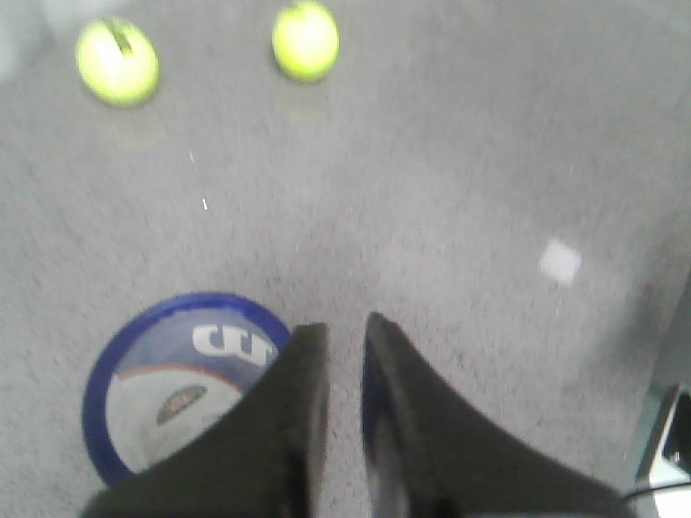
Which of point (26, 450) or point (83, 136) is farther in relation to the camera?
point (83, 136)

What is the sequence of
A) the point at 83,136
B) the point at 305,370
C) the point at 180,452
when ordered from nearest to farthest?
1. the point at 180,452
2. the point at 305,370
3. the point at 83,136

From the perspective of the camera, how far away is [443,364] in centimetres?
42.8

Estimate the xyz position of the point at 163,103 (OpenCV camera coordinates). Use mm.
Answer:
(-180, -130, 524)

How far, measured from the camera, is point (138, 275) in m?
0.43

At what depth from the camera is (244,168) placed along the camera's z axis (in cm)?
50.0

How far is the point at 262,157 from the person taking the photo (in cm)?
50.9

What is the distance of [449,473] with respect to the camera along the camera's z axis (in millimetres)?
63

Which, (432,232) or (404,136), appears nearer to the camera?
(432,232)

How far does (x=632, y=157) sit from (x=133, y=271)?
20.45 inches

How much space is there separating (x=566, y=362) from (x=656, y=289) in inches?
5.09

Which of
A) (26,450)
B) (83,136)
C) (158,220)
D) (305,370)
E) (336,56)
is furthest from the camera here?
(336,56)

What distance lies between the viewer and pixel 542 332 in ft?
1.50

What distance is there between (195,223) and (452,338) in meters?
0.24

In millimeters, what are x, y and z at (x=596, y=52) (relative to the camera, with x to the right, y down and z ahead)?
(312, -228, 666)

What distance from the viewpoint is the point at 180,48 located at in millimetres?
564

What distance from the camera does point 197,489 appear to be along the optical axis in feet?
0.19

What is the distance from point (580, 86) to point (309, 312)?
43.5cm

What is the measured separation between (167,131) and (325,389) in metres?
0.45

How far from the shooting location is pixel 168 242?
0.45 metres

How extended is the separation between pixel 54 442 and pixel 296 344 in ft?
1.09

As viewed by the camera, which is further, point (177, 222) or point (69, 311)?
point (177, 222)

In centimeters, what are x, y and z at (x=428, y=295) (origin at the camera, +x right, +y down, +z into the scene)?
(7.1, 5.2, 45.8)
